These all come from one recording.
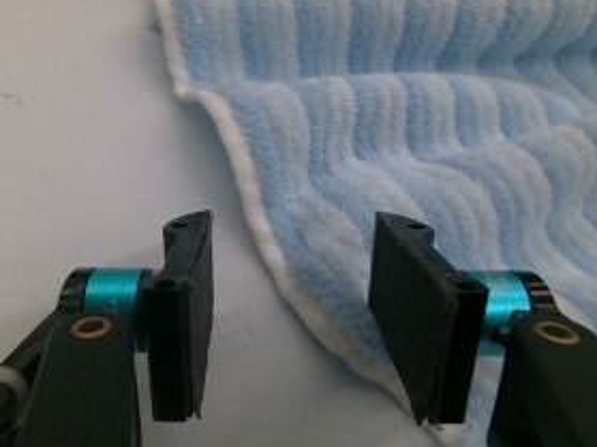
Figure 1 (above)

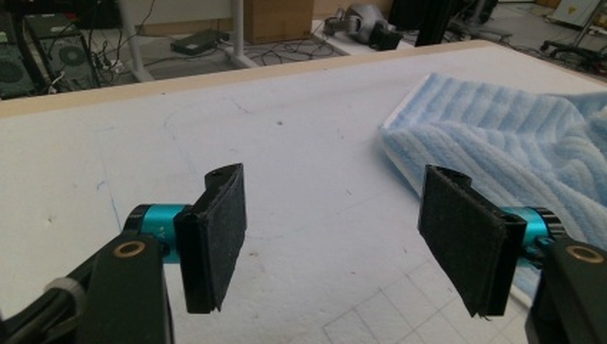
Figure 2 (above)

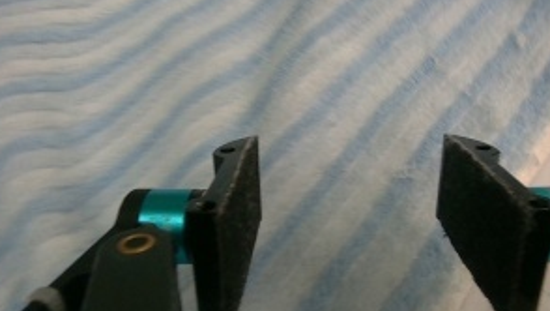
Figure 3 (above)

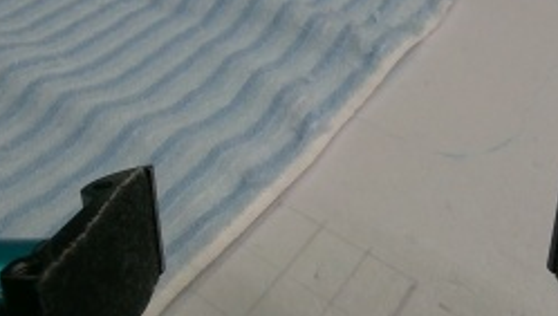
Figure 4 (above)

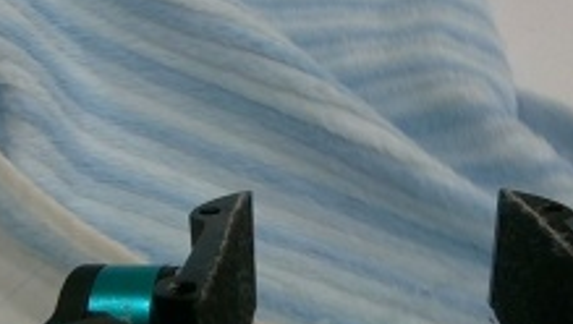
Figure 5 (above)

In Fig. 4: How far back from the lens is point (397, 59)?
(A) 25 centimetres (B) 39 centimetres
A
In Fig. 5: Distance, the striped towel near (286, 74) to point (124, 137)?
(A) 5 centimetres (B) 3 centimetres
A
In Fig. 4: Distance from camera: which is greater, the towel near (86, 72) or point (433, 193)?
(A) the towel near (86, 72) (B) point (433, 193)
A
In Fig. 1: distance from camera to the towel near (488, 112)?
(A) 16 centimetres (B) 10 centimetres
A
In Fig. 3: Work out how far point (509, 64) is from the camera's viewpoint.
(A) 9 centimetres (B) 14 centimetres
B
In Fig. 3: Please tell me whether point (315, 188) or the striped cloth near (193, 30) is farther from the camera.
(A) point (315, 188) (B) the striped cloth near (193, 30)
B
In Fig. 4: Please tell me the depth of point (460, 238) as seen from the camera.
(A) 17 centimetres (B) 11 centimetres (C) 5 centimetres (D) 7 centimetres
A
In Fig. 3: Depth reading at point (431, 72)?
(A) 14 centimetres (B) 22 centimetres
A
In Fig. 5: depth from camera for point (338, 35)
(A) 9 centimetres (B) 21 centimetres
B
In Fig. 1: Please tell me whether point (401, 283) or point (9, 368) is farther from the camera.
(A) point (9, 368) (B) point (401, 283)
B
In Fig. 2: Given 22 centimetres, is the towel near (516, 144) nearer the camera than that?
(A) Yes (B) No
B
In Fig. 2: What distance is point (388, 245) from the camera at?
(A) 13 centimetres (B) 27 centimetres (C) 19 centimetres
C
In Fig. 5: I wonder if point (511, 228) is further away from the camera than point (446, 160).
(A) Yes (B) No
B
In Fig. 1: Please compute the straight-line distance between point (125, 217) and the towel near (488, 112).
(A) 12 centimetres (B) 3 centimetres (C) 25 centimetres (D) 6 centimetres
A
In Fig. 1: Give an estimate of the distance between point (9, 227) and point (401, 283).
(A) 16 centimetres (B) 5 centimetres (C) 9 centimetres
C
